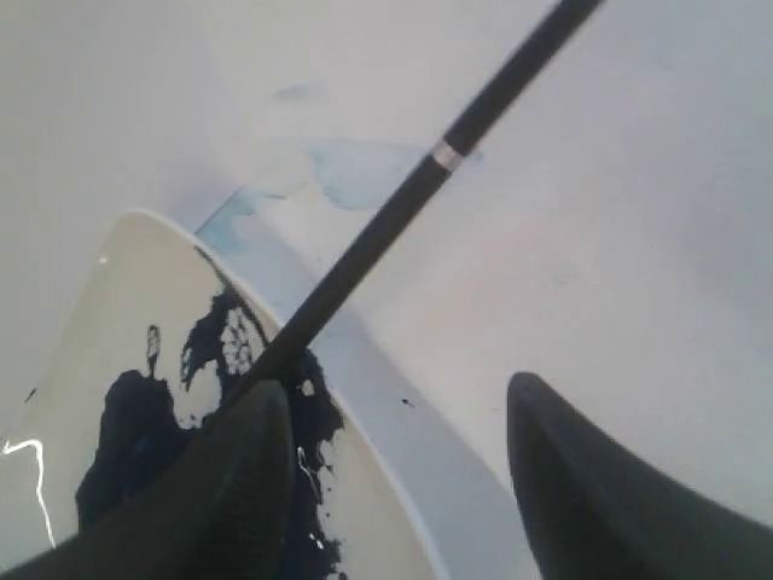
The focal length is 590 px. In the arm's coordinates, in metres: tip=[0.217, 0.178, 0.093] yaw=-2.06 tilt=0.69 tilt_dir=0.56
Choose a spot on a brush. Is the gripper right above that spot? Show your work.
Brush: pixel (399, 206)
Going straight down, the gripper lands at: (540, 366)
Offset right in the image ≈ -0.056 m
Offset up in the image ≈ 0.053 m
Image right, in the arm's axes = (cos(yaw), sin(yaw)) = (cos(-2.06), sin(-2.06)) = (-0.470, -0.883)
Image up, in the arm's axes = (-sin(yaw), cos(yaw)) = (0.883, -0.470)
Move = offset right × image right + offset up × image up = -0.056 × (-0.470, -0.883) + 0.053 × (0.883, -0.470) = (0.073, 0.025) m
Goal = tip + move = (0.217, 0.178) + (0.073, 0.025) = (0.290, 0.203) m
Length of the move = √(0.073² + 0.025²) = 0.077 m
Lined up (within 0.02 m)? 0.077 ≥ 0.02, so no
